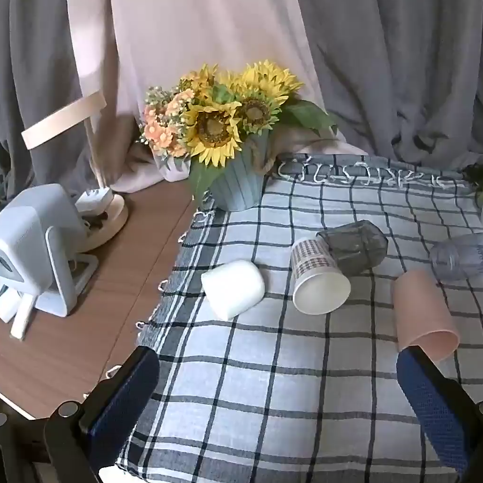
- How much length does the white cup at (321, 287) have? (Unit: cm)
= 10.5
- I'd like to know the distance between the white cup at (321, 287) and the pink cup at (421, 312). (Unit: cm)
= 12.7
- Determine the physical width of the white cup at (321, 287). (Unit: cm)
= 6.2
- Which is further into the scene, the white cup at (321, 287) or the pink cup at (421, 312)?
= white cup
